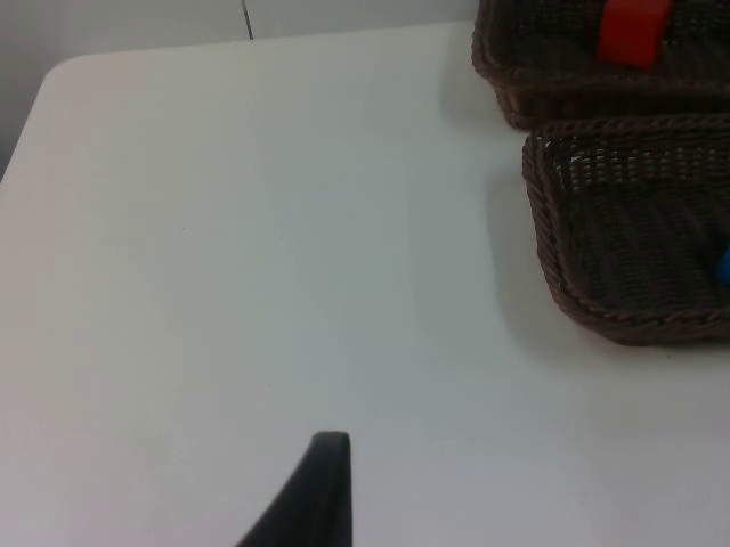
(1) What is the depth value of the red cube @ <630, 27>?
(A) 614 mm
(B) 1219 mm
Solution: A
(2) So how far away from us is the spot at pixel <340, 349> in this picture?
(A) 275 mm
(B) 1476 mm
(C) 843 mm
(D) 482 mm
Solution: D
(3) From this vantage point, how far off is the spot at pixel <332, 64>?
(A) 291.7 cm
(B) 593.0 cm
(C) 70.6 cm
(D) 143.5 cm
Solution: C
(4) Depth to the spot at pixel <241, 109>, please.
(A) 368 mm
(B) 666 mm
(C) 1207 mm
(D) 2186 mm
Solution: B
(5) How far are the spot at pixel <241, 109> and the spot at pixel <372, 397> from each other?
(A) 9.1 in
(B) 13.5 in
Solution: B
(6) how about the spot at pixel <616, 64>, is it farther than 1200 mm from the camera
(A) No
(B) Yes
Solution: A
